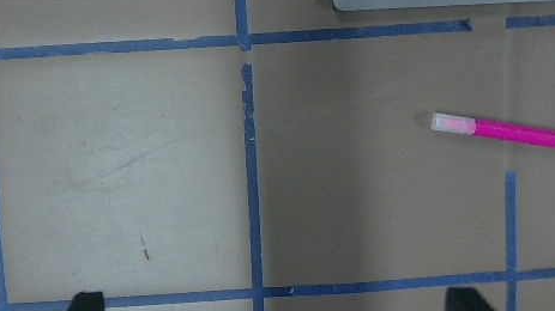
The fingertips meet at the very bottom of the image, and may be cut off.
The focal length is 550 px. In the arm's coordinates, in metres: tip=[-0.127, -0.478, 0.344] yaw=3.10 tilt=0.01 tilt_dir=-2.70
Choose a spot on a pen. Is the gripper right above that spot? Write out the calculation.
Pen: pixel (504, 129)
Spot straight below the gripper: (238, 127)
Offset right in the picture ≈ 0.237 m
Offset up in the picture ≈ -0.003 m
Picture right, in the arm's axes = (cos(yaw), sin(yaw)) = (cos(3.10), sin(3.10)) = (-0.999, 0.042)
Picture up, in the arm's axes = (-sin(yaw), cos(yaw)) = (-0.042, -0.999)
Move = offset right × picture right + offset up × picture up = 0.237 × (-0.999, 0.042) + (-0.003) × (-0.042, -0.999) = (-0.237, 0.013) m
New position = tip + move = (-0.127, -0.478) + (-0.237, 0.013) = (-0.364, -0.465) m
Distance to move = √((-0.237)² + 0.013²) = 0.237 m
Lined up (within 0.02 m)? 0.237 ≥ 0.02, so no
